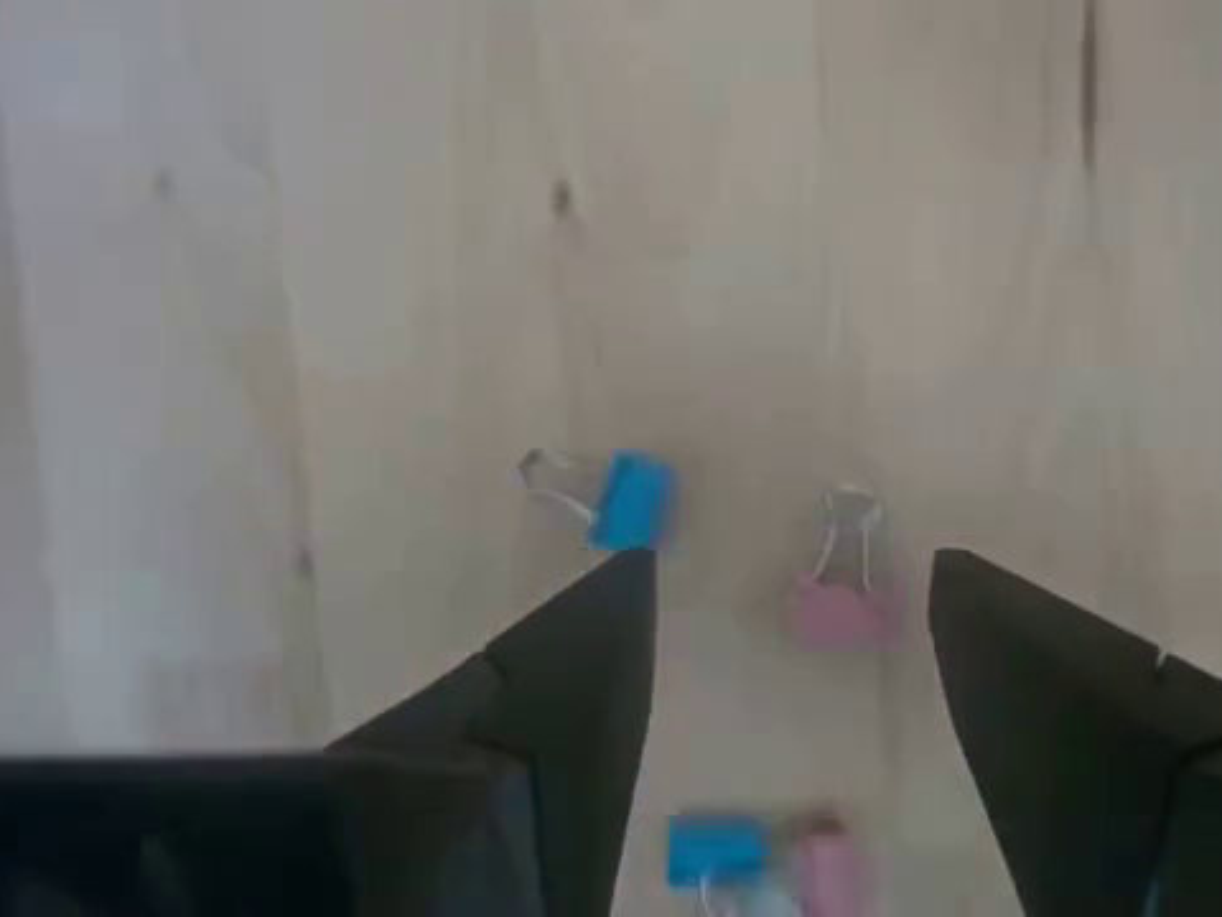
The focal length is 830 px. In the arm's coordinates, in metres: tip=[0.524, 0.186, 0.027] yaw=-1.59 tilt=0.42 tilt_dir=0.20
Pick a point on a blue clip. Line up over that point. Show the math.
Blue clip: pixel (630, 497)
Spot straight below the gripper: (810, 584)
Offset right in the picture ≈ -0.029 m
Offset up in the picture ≈ 0.013 m
Picture right, in the arm's axes = (cos(yaw), sin(yaw)) = (cos(-1.59), sin(-1.59)) = (-0.019, -1.000)
Picture up, in the arm's axes = (-sin(yaw), cos(yaw)) = (1.000, -0.019)
Move = offset right * picture right + offset up * picture up = -0.029 * (-0.019, -1.000) + 0.013 * (1.000, -0.019) = (0.014, 0.029) m
Target = tip + move = (0.524, 0.186) + (0.014, 0.029) = (0.538, 0.215) m
Distance to move = sqrt(0.014^2 + 0.029^2) = 0.032 m
Lined up already (within 0.02 m)? 0.032 >= 0.02, so no
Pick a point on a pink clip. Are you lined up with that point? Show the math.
Pink clip: pixel (838, 607)
Spot straight below the gripper: (810, 584)
Offset right in the picture ≈ 0.004 m
Offset up in the picture ≈ -0.004 m
Picture right, in the arm's axes = (cos(yaw), sin(yaw)) = (cos(-1.59), sin(-1.59)) = (-0.019, -1.000)
Picture up, in the arm's axes = (-sin(yaw), cos(yaw)) = (1.000, -0.019)
Move = offset right * picture right + offset up * picture up = 0.004 * (-0.019, -1.000) + (-0.004) * (1.000, -0.019) = (-0.004, -0.004) m
Target = tip + move = (0.524, 0.186) + (-0.004, -0.004) = (0.520, 0.182) m
Distance to move = sqrt((-0.004)^2 + (-0.004)^2) = 0.006 m
Lined up (within 0.02 m)? 0.006 < 0.02, so yes
